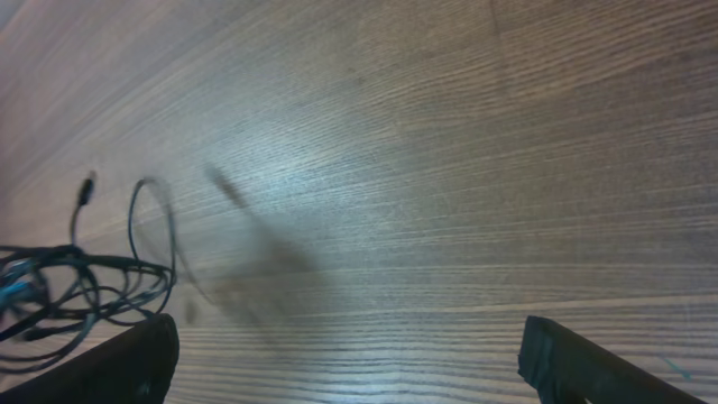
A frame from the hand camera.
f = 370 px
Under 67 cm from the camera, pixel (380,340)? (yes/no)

yes

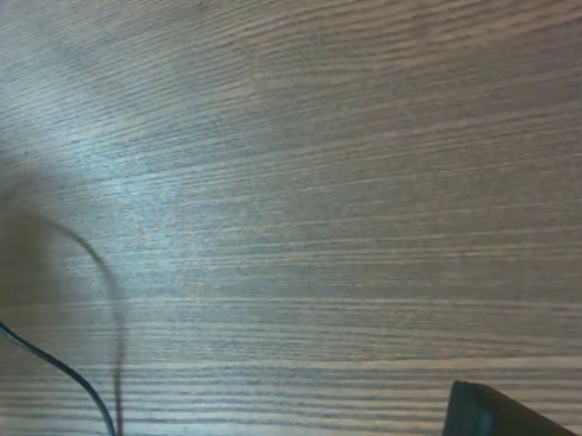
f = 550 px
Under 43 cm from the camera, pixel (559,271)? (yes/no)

yes

